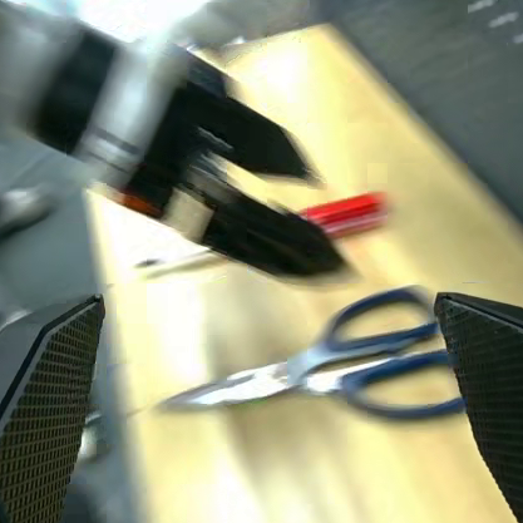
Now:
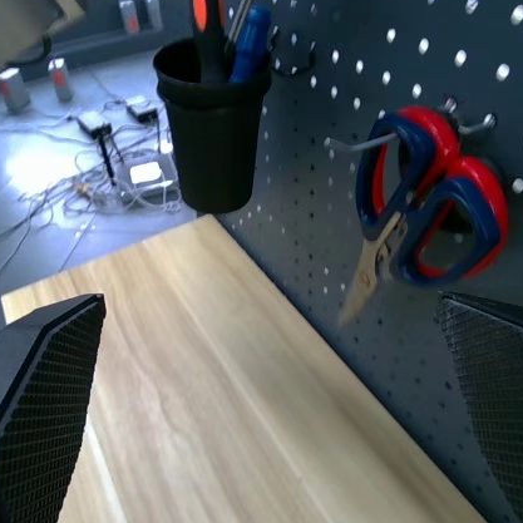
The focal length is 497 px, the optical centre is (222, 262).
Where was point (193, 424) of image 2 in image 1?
hidden
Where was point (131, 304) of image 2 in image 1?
hidden
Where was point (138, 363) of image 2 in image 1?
hidden
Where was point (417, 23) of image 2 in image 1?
out of view
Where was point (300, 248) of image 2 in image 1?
[449, 33]
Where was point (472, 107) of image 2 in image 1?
out of view
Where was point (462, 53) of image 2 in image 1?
out of view
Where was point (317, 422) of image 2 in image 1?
[433, 244]
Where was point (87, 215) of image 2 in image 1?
hidden
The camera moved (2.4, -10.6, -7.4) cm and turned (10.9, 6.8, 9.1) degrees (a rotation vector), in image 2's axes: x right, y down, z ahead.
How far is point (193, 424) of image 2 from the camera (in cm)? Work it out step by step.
Match in image 1: hidden, so can't triangulate
Estimated depth ≈ 44.5 cm
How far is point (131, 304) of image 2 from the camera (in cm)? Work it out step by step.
Match in image 1: hidden, so can't triangulate
Estimated depth ≈ 57.4 cm
